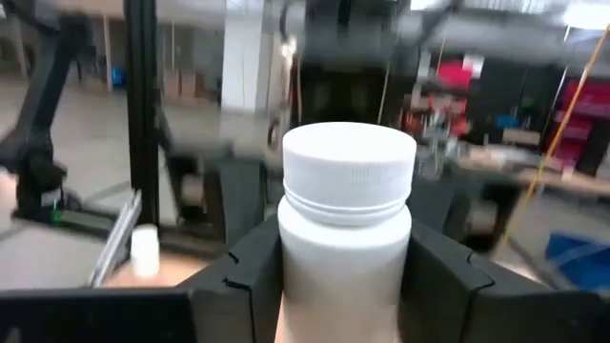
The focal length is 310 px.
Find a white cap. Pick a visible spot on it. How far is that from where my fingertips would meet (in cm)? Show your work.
Where the fingertips would meet: pixel (335, 225), depth ~ 10.9 cm
White cap: pixel (348, 158), depth ~ 7.2 cm
Forward = object depth - fingertip depth = 7.2 - 10.9 = -3.7 cm
Right of the fingertips ~ -0.1 cm
Down from the fingertips ~ -2.2 cm
Distance = sqrt(forward**2 + right**2 + down**2) = sqrt((-3.7)**2 + (-0.1)**2 + (-2.2)**2) = 4.3 cm
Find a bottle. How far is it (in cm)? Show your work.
Pixel: (344, 215)
Edge pixels: (280, 230), (408, 238)
Apparent span = sqrt((408 - 280)**2 + (238 - 230)**2) = 128 px
True span ~ 3.4 cm
Distance = focal length * true span / apparent span = 310 * 3.4 / 128 = 8.2 cm
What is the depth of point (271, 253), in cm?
7.9
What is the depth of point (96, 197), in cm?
242.6
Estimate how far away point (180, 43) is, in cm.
484.6
